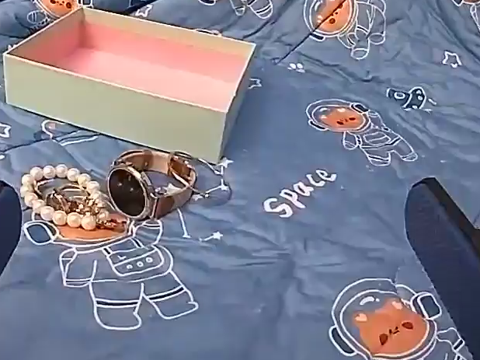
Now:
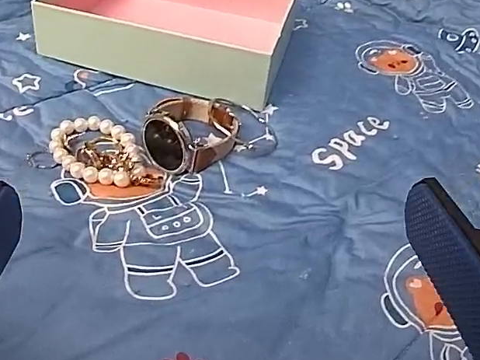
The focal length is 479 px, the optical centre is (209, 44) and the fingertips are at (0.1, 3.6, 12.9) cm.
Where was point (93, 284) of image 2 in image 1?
[66, 316]
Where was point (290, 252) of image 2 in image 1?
[245, 290]
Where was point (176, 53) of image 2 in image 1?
[138, 108]
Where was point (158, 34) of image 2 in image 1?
[121, 90]
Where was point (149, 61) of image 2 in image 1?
[112, 115]
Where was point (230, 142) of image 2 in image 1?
[188, 192]
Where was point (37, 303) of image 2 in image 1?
[14, 332]
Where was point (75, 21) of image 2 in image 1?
[44, 74]
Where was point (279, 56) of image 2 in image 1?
[234, 113]
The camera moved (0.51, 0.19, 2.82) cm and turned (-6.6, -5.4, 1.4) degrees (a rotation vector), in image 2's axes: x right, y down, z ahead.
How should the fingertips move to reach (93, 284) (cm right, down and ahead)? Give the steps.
Match in image 1: (66, 316)
Lens distortion: too large to triangulate
Depth ~ 20.2 cm
Right of the camera ~ -5.5 cm
Down from the camera ~ 11.4 cm
From the fingertips = (right, down, depth) - fingertips = (-5.5, 11.4, 20.2) - (0.1, 3.6, 12.9) = (-5.6, 7.8, 7.3) cm
Would the fingertips close on that exact spot? no
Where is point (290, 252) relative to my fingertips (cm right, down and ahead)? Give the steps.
Match in image 1: (245, 290)
Lens distortion: too large to triangulate
Depth ~ 23.3 cm
Right of the camera ~ 4.3 cm
Down from the camera ~ 11.0 cm
From the fingertips = (right, down, depth) - fingertips = (4.3, 11.0, 23.3) - (0.1, 3.6, 12.9) = (4.2, 7.4, 10.4) cm
Would the fingertips close on that exact spot? no
